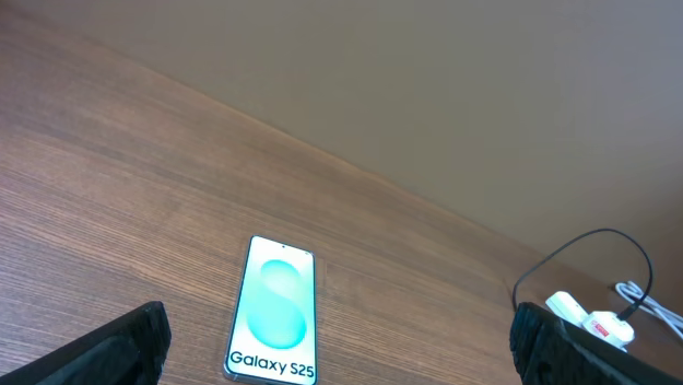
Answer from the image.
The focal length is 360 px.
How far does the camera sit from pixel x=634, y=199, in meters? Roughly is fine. 0.68m
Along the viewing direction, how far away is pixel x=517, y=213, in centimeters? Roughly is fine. 69cm
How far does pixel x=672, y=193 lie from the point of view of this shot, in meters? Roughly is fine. 0.67m
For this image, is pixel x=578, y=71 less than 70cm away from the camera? yes
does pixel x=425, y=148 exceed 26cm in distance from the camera yes
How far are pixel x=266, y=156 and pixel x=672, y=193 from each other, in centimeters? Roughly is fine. 76cm
